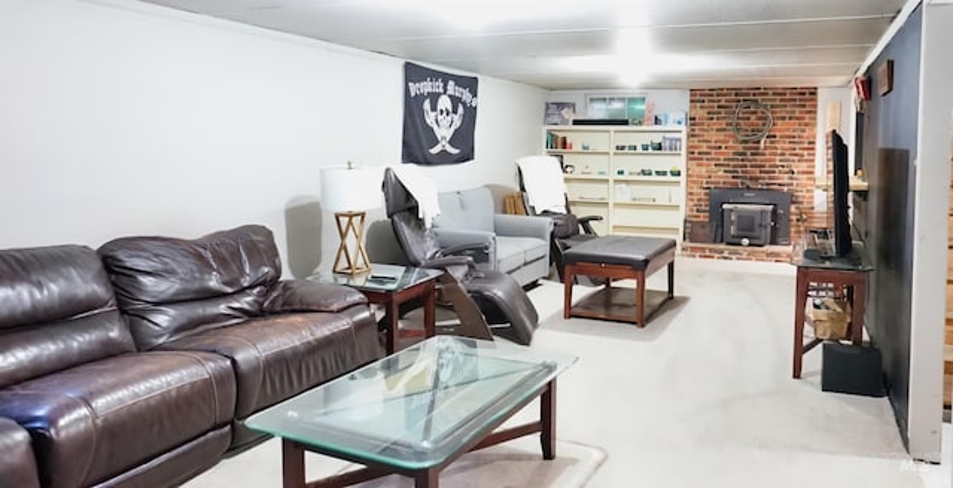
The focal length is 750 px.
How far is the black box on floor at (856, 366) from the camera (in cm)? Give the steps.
Edge pixels: (821, 371), (883, 371)
Real span ≈ 31.6 cm
Apparent span = 883 - 821 = 62 px
Distance = focal length · real span / apparent span = 750 · 31.6 / 62 = 382.3 cm
